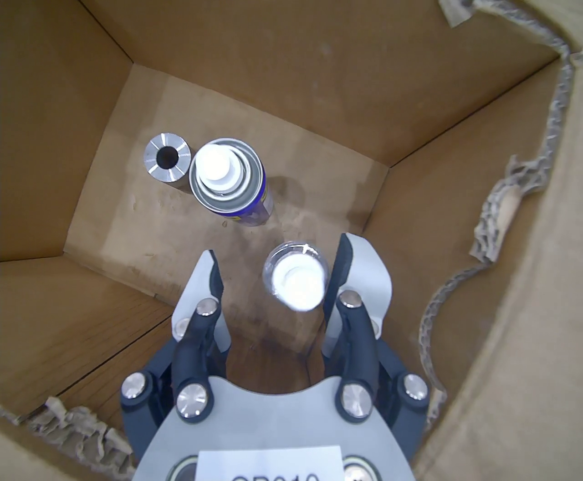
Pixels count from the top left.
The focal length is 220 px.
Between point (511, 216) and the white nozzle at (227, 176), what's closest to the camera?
Looks like point (511, 216).
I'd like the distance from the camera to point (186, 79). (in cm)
It's 21.5cm away.
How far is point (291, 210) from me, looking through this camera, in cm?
Roughly 22.6cm from the viewpoint.
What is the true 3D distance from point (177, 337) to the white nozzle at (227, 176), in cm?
Estimated: 7.4cm.
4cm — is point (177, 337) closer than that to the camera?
Nope
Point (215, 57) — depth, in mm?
Roughly 165mm from the viewpoint.
